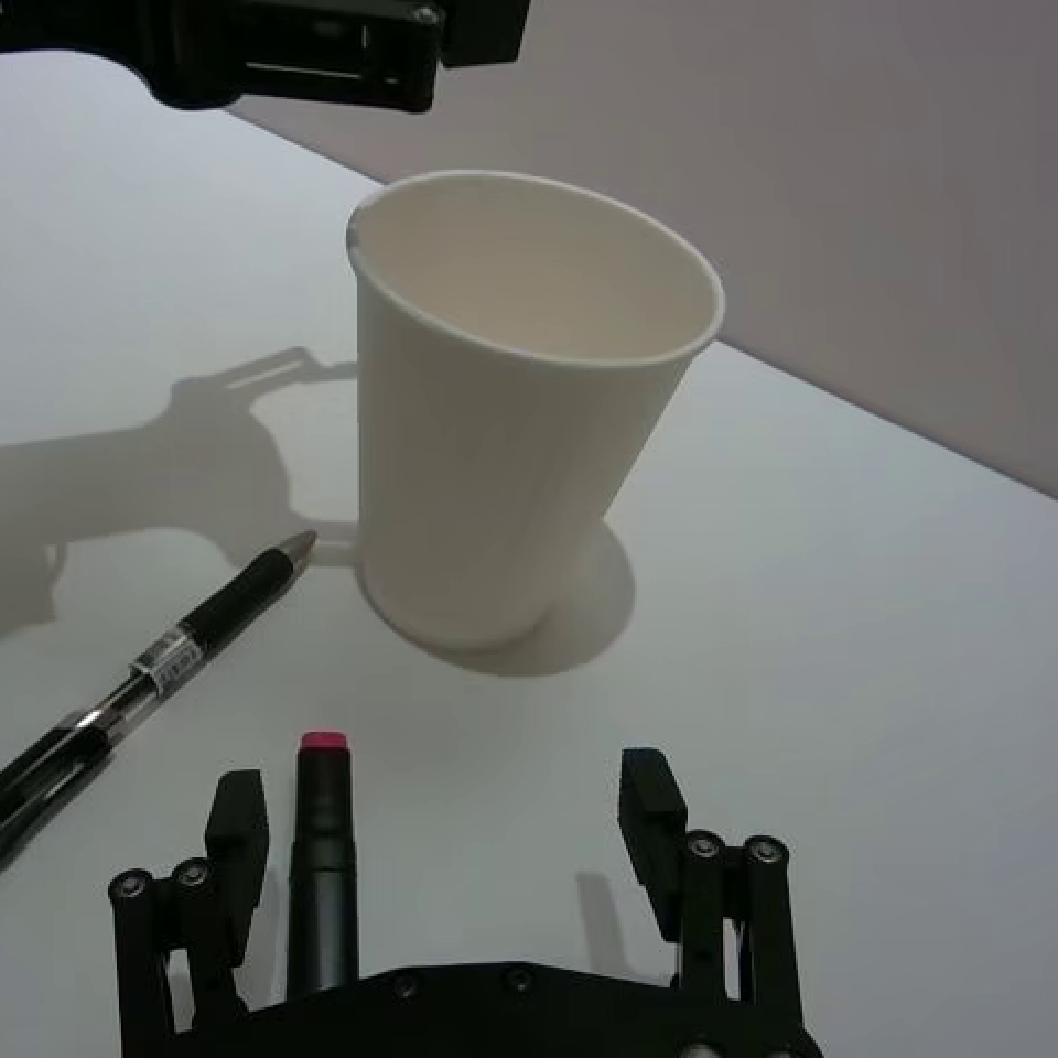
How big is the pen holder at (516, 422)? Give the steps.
True size ≈ 12.2 cm
Edges: (531, 176), (549, 614)
Size in pixels = √((549 − 531)² + (614 − 176)²) = 438 px
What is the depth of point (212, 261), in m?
0.401
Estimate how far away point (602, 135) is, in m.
0.396
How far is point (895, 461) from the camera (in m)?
0.365
